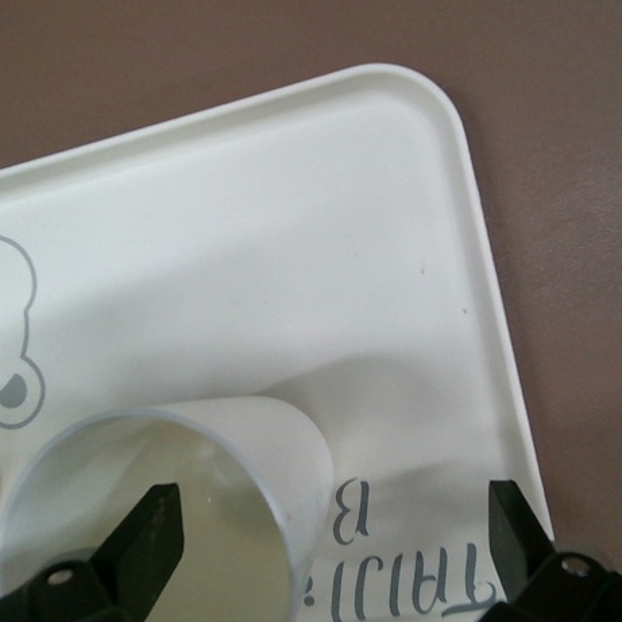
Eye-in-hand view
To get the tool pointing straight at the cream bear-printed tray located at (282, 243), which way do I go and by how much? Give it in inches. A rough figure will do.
1 inch to the left, 3 inches up
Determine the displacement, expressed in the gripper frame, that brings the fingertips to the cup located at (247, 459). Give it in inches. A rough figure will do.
1 inch to the left, 1 inch up, 1 inch back
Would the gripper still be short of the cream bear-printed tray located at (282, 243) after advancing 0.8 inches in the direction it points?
yep
